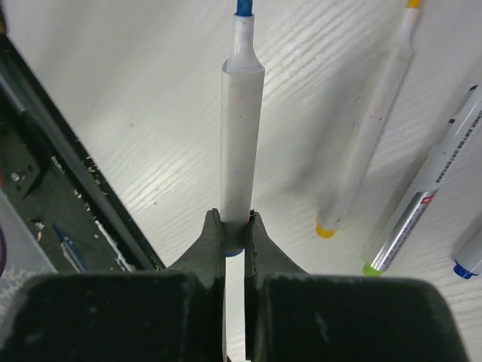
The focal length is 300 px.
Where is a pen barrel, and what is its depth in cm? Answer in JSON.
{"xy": [242, 90], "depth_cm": 8.2}
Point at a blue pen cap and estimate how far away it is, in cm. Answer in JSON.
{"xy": [459, 269], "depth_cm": 12.9}
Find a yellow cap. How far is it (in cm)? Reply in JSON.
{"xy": [325, 234], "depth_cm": 15.0}
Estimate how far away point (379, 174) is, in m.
0.138
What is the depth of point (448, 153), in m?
0.117
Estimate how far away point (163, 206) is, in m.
0.214
